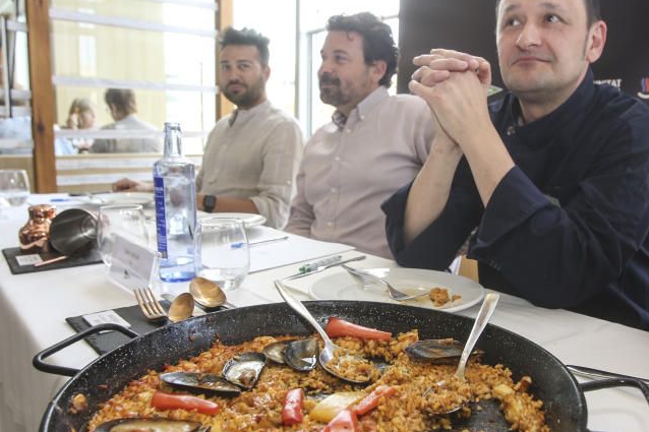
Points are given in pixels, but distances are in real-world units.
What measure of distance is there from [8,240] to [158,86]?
2801mm

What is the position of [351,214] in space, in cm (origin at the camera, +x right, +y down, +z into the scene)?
(13, 0, 237)

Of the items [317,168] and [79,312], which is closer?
[79,312]

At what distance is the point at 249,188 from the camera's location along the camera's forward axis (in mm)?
3174

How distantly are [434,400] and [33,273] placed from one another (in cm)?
110

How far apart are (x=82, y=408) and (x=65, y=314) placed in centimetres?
50

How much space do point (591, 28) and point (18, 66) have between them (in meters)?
3.70

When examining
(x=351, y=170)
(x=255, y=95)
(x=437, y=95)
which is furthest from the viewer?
(x=255, y=95)

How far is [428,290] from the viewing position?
3.52ft

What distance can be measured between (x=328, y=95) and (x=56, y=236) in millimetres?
1462

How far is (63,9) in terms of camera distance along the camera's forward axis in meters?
3.96

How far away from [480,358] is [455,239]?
66 centimetres

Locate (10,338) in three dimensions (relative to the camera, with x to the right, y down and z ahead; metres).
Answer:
(-0.59, 0.23, 1.09)

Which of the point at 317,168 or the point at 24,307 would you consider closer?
the point at 24,307

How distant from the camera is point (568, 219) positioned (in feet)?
3.42

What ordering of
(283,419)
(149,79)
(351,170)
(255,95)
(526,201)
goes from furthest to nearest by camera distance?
(149,79)
(255,95)
(351,170)
(526,201)
(283,419)

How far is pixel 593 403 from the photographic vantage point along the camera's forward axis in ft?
2.13

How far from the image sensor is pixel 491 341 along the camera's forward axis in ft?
2.42

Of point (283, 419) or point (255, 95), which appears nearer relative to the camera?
point (283, 419)

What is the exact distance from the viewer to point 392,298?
105cm

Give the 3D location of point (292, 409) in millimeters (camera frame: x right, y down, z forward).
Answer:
(-34, 221, 621)

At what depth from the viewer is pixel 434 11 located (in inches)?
127

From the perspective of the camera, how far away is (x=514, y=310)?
1028mm
